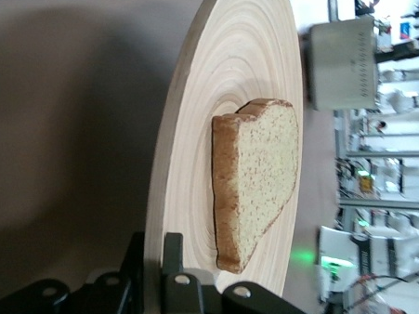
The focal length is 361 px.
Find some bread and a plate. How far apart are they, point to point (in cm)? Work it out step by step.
Bread: pixel (258, 173), depth ≈ 25.5 cm
Plate: pixel (236, 61), depth ≈ 24.1 cm
Difference across the image ≈ 7.8 cm
Depth difference = 25.5 − 24.1 = 1.4 cm
Total distance = √(difference across the image² + depth difference²) = √(7.8² + 1.4²) = 7.9 cm
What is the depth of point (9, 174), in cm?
18.2
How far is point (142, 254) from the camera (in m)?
0.141
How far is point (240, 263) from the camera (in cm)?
23.8
